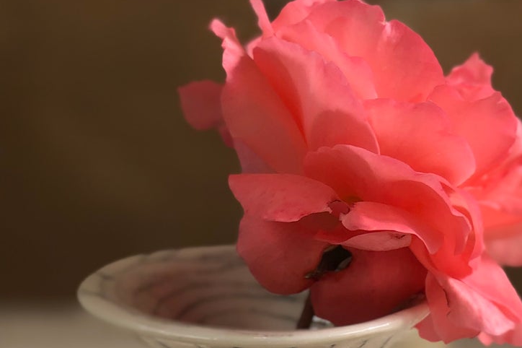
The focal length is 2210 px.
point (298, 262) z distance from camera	43.2cm.
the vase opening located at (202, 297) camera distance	46.5cm.
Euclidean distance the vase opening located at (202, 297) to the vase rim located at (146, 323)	4.2cm.
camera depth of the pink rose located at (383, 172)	41.6cm.
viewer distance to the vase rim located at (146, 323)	42.4cm.
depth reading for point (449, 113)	42.7cm.
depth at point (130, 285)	44.9cm.
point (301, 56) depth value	40.9cm.
